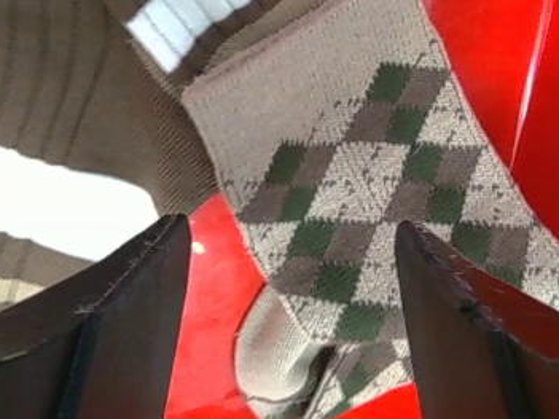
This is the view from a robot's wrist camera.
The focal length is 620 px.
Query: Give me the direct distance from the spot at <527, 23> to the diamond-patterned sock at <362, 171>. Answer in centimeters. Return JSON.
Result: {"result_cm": 7.9}
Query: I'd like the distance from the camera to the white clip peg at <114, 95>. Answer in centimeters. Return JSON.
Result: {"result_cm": null}
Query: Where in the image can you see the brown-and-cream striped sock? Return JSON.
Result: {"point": [61, 10]}
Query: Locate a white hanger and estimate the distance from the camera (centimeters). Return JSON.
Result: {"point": null, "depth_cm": null}
